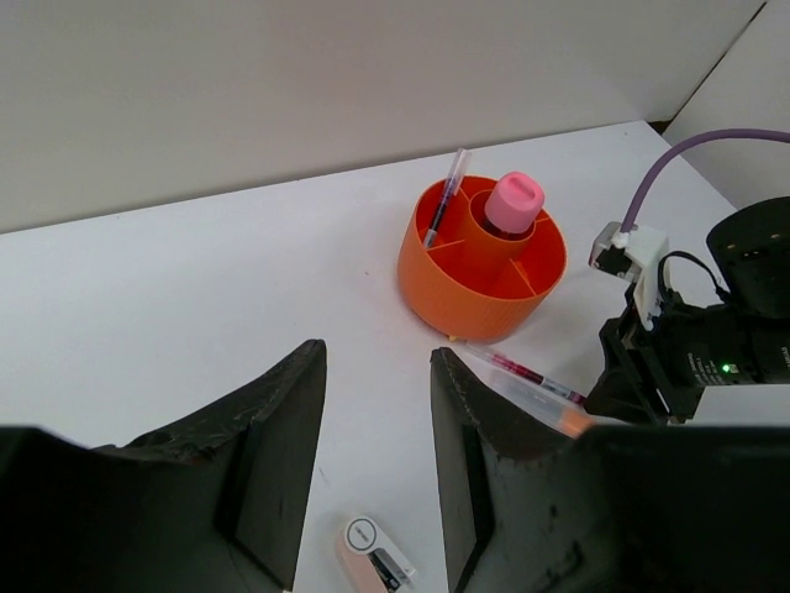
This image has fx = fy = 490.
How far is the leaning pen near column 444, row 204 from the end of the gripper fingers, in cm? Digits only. 33.9
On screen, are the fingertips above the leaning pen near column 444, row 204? no
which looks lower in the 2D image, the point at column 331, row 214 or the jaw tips the jaw tips
